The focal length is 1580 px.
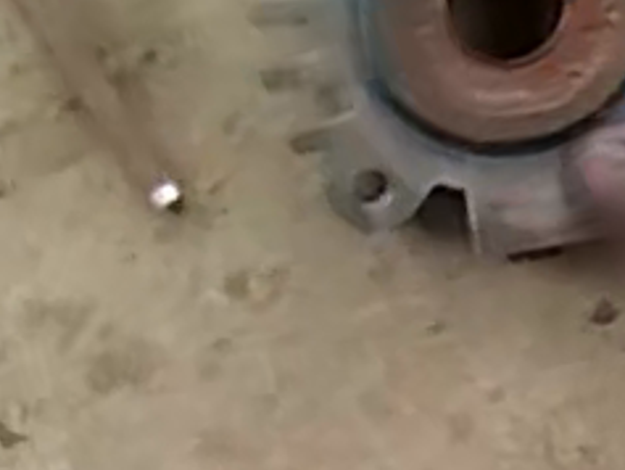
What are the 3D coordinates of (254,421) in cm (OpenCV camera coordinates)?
(-1.8, 5.8, 49.1)

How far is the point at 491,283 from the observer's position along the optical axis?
0.497 metres

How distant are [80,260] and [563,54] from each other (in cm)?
16.2

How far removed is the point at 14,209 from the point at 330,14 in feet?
0.413

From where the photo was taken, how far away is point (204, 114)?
0.516m

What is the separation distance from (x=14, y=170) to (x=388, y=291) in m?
0.129

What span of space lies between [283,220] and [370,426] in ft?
0.234

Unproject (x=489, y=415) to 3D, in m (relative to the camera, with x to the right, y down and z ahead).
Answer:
(0.054, 0.056, 0.495)

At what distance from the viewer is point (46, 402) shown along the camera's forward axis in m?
0.513

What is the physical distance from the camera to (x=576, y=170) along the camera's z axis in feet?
1.523

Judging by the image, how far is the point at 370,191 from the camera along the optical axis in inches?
18.56

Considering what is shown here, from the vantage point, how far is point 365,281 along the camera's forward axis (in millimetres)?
510

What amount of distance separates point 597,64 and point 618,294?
0.253 feet

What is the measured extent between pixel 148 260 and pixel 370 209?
8.2cm

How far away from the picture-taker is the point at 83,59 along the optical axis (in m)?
0.509

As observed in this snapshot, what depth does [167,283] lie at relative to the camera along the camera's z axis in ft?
1.676

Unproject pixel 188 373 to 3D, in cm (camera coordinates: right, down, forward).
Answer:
(-4.0, 4.5, 51.2)

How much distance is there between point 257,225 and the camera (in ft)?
1.674
